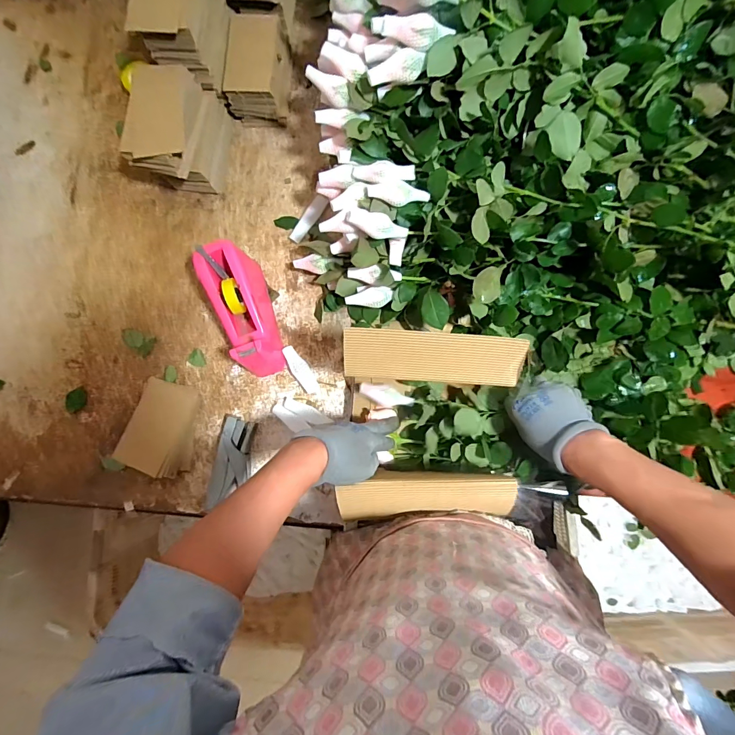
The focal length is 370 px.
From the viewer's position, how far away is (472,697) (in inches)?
7.64

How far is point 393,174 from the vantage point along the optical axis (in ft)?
1.655

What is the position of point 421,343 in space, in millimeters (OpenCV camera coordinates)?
(63, -28, 437)

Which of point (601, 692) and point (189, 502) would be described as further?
point (189, 502)

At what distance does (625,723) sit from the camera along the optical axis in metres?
0.183

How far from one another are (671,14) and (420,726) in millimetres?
733

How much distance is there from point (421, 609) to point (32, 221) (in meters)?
0.889

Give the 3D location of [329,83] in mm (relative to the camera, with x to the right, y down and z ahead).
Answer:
(-49, -364, 479)

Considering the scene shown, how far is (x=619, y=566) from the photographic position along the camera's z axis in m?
1.176

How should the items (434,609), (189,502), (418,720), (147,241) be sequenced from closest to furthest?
(418,720) → (434,609) → (189,502) → (147,241)

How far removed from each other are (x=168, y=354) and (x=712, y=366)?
0.893 m

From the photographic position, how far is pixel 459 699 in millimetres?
194

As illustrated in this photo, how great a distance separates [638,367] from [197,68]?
0.845 meters

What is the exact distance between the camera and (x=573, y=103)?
0.468m

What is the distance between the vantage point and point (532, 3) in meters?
0.421

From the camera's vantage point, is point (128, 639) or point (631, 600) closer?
point (128, 639)

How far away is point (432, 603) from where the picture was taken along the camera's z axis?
276 mm

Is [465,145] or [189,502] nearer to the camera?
[465,145]

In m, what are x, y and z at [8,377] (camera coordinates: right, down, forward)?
(-0.617, 0.017, 0.643)

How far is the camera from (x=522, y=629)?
0.803 feet

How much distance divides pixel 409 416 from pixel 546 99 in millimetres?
450

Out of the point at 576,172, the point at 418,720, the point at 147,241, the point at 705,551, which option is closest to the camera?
the point at 418,720

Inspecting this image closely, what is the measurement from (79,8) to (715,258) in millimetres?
1174
